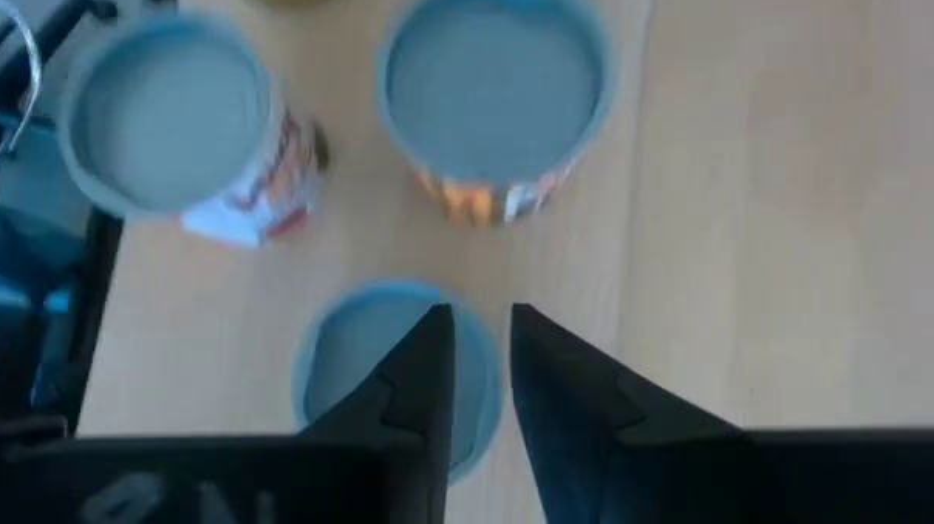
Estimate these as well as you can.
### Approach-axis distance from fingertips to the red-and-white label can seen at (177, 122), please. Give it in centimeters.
6

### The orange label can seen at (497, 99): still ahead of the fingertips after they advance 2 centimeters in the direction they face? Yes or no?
yes

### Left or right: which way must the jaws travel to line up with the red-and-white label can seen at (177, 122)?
left

